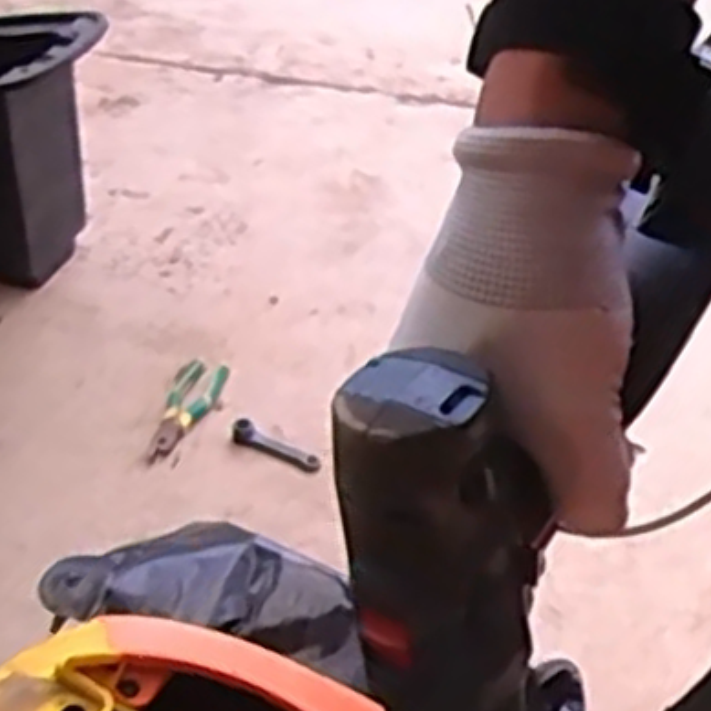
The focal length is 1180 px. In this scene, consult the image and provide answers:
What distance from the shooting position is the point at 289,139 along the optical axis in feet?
7.268

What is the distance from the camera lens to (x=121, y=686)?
0.470m

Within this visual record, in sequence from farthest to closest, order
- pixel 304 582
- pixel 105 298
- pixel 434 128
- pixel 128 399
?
pixel 434 128
pixel 105 298
pixel 128 399
pixel 304 582

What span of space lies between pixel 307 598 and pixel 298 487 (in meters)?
0.886

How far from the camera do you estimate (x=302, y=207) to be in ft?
6.677

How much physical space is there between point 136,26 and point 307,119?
0.598 m

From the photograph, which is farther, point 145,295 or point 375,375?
point 145,295

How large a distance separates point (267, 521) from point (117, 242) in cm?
66.3

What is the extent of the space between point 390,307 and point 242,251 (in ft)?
0.871

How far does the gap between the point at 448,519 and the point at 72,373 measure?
4.563 ft

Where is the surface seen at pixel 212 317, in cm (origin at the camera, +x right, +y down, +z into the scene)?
(-21.3, -5.7, 176.7)

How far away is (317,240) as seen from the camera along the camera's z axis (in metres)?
1.966

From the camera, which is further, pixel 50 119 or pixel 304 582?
pixel 50 119

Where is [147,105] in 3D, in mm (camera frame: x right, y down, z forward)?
(-412, -493, 2348)

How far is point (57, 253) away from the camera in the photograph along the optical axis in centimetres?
185.2

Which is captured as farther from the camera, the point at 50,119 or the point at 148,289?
the point at 148,289

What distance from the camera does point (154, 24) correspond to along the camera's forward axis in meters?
2.641

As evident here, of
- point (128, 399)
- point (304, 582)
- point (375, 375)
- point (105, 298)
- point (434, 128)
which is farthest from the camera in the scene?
point (434, 128)

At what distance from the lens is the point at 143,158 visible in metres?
2.133

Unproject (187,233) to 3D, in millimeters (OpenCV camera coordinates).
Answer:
(-278, -202, 1957)

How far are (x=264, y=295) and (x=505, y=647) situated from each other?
1.476 m

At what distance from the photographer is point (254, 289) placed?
71.73 inches

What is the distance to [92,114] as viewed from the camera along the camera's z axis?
7.532 feet
